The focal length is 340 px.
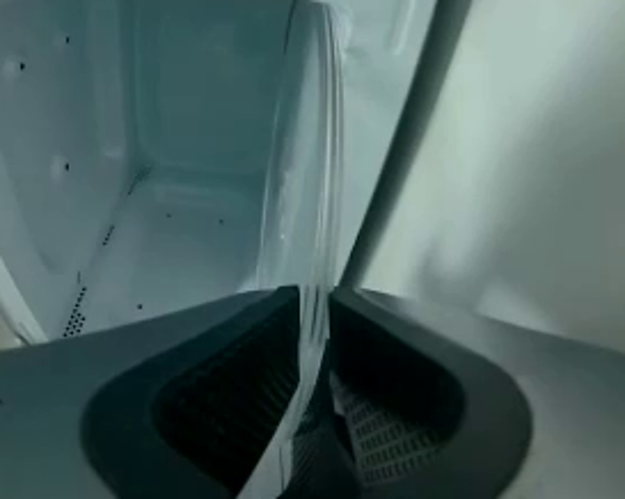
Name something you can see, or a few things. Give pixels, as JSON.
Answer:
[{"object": "plate", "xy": [314, 168]}]

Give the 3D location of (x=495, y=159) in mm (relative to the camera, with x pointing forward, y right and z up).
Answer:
(108, 63, 28)

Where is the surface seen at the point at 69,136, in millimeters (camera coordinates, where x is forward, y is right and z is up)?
(264, -222, 87)

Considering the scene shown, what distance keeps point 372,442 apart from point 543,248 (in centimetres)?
7.5

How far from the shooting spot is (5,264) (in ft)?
0.603

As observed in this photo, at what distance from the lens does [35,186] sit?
219 millimetres

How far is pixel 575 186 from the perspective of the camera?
0.079 metres

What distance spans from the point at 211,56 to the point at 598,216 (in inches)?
14.32

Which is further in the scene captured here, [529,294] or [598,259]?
[529,294]

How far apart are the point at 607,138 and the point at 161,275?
366 millimetres

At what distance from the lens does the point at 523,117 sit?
0.304 ft

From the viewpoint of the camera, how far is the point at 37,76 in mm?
192

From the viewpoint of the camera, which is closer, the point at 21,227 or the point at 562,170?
the point at 562,170

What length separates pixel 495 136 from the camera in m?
0.106

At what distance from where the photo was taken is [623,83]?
5.8 centimetres

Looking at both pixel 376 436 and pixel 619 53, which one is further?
pixel 376 436

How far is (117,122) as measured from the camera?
1.109ft

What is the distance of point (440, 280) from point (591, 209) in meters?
0.074
